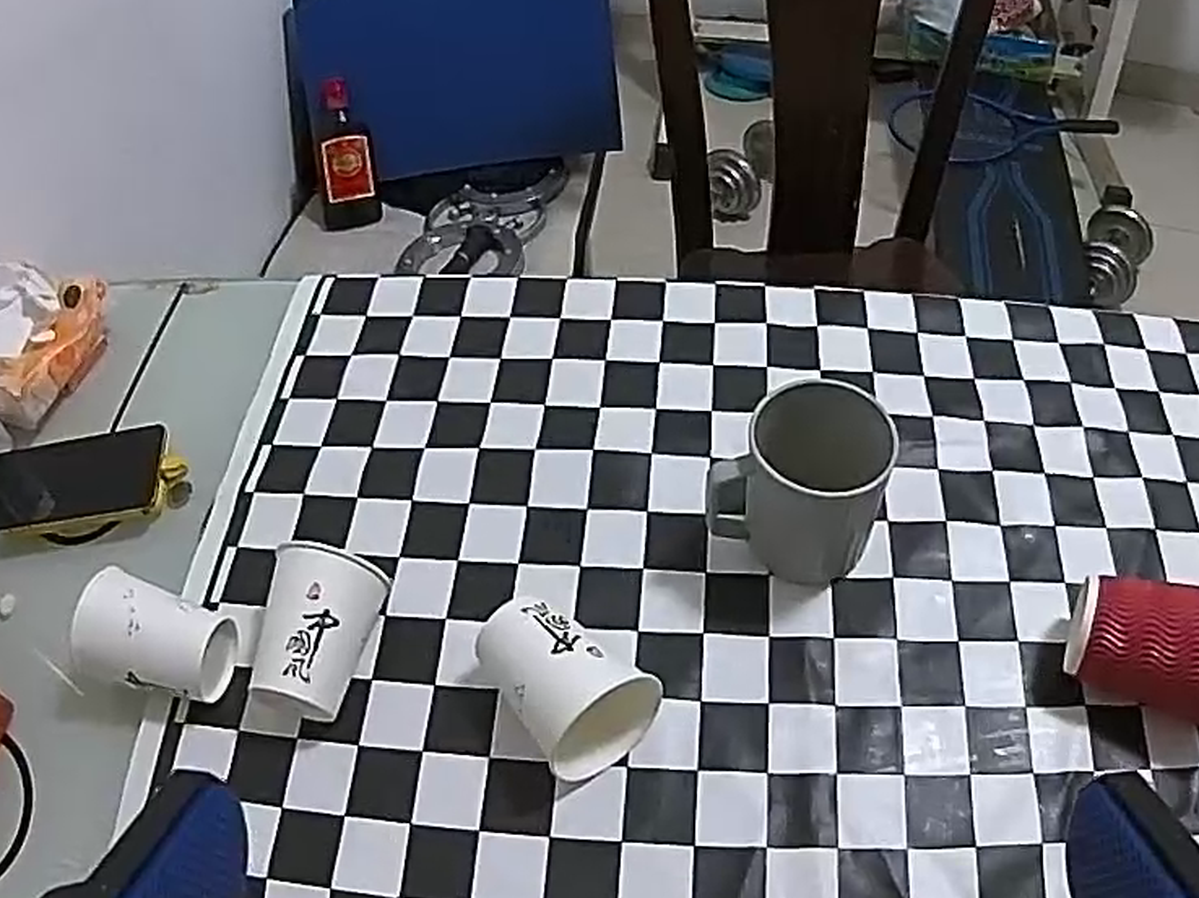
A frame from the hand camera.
Q: Going by the photo, to move the grey mug to where the bottle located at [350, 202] is, would you go right or left?
A: Left.
Q: Taking the grey mug as reference, does the white paper cup located at [584, 700] lie to the right or left of it in the picture?
A: Left.
Q: Please say which way the red ribbed paper cup located at [1172, 648] must be moved horizontally for it to be centred in this photo.
A: Left.
Q: Compared to the bottle, which way vertically is the grey mug in the image, down or up?
A: Down.
Q: Quick check: is the white paper cup located at [584, 700] more than 3 centimeters wide?
A: Yes.
Q: Assuming the grey mug stays put, should the white paper cup located at [584, 700] be carried down or up in the picture to reach it?
A: Up.
Q: Does the grey mug need to move down or up in the image so that it reaches the red ribbed paper cup located at [1172, 648]?
A: Down.
